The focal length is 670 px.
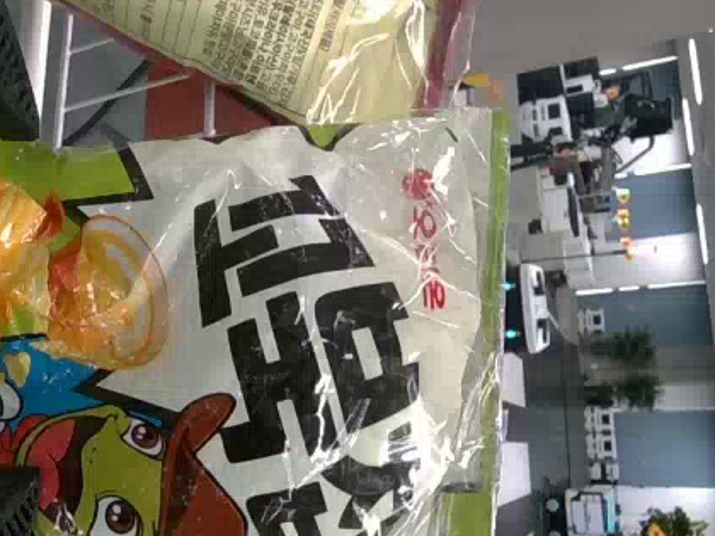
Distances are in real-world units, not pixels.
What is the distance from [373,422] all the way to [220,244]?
6.3cm

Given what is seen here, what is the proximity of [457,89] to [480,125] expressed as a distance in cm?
4.6

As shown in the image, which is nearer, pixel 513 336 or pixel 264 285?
pixel 264 285

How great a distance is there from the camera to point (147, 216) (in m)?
0.177

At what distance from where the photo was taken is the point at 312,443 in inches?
6.67

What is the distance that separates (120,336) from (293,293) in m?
0.047

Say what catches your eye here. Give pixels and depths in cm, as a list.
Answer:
- Gkobukchip bag [283,288]: 17.8 cm

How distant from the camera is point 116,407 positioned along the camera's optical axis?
0.168 metres

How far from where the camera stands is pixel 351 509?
0.172 m

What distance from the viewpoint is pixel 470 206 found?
200mm

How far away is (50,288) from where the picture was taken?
168mm

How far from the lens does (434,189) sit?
0.198 meters

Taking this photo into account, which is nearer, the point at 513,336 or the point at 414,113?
the point at 414,113

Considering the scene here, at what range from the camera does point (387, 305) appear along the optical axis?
182mm

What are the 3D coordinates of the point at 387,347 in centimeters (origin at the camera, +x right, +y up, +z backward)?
(0.8, -2.1, -17.9)

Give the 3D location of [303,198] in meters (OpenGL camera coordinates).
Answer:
(-0.015, 0.019, -0.188)

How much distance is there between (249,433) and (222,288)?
0.039 metres
